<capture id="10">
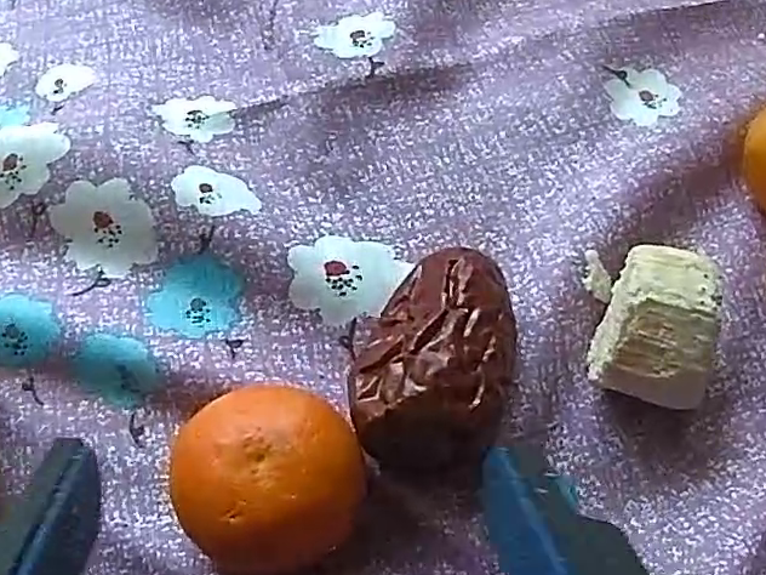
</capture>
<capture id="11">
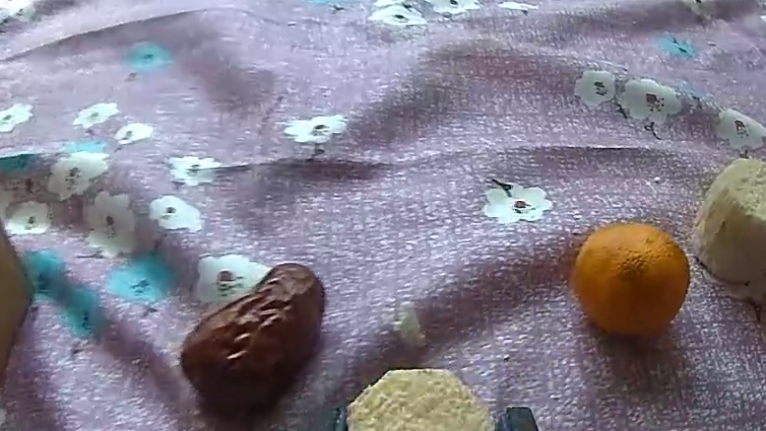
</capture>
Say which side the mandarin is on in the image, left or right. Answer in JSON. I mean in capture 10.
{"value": "left"}

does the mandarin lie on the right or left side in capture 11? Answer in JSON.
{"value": "right"}

